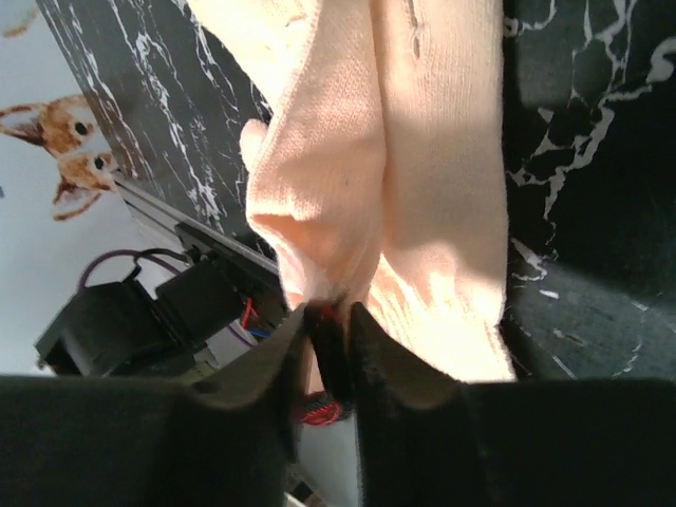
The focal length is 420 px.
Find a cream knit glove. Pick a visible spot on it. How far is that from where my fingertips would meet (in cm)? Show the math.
Where the fingertips would meet: pixel (331, 312), depth: about 14.9 cm
Cream knit glove: pixel (362, 78), depth: about 12.8 cm
Ahead = object depth - fingertip depth = 12.8 - 14.9 = -2.1 cm
Right of the fingertips: about 1.0 cm
Down from the fingertips: about -7.5 cm
Total distance = sqrt(ahead^2 + right^2 + down^2) = sqrt((-2.1)^2 + 1.0^2 + (-7.5)^2) = 7.9 cm
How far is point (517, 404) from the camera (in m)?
0.032
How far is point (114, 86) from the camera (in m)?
0.374
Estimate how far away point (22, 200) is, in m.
0.513
